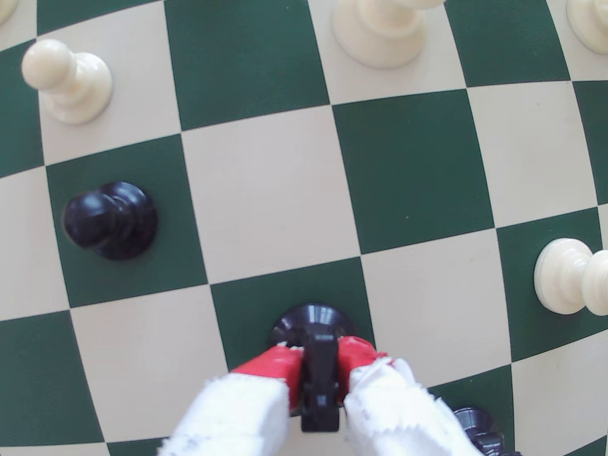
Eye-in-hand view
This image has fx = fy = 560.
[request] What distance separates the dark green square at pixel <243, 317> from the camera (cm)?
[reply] 13 cm
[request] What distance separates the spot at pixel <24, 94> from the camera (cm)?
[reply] 13 cm
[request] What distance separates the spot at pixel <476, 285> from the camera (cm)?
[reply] 14 cm
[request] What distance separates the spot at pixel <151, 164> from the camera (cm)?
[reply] 13 cm
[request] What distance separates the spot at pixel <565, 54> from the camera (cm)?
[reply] 14 cm
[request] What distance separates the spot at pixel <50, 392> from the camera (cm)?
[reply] 13 cm
